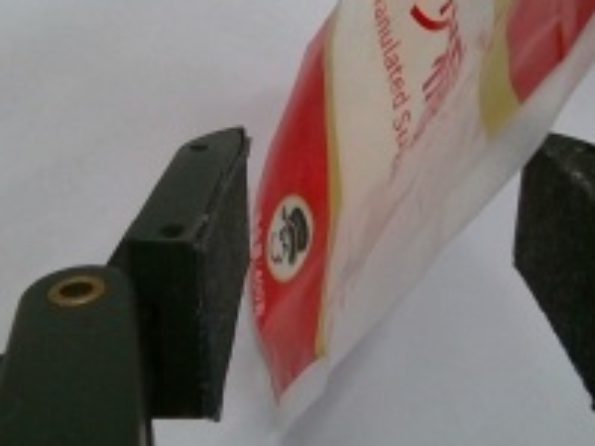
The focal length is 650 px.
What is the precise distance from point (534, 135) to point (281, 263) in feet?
0.350

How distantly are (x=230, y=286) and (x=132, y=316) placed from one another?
0.98 inches

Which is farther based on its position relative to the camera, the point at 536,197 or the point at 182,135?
the point at 182,135

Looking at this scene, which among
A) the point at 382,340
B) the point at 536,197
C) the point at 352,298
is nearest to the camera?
the point at 536,197

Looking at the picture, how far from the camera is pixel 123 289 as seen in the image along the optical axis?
0.074 m

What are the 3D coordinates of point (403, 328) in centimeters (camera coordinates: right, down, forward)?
(3.4, 3.3, 20.8)

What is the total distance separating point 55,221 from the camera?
0.198 m

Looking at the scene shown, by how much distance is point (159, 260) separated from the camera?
7.8 centimetres

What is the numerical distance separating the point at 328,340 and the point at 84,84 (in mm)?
140

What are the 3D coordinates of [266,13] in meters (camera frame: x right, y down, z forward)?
(-0.013, -0.085, 0.257)

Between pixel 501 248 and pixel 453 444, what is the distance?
7.2cm

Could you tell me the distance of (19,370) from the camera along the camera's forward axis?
0.204 feet

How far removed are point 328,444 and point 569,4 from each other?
0.489 ft

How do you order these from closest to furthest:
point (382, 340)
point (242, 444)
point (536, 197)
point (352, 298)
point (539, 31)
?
point (539, 31), point (536, 197), point (352, 298), point (242, 444), point (382, 340)

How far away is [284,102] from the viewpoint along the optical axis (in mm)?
238

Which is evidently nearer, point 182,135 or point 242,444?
point 242,444

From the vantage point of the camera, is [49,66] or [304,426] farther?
[49,66]

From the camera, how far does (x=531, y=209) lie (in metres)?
0.106

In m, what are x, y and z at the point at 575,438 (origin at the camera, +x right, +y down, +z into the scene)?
(0.087, 0.067, 0.204)

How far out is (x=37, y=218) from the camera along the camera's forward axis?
0.197 metres

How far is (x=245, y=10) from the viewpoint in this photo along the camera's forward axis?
255 millimetres

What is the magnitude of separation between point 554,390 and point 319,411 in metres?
0.079

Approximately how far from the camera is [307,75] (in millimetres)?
174
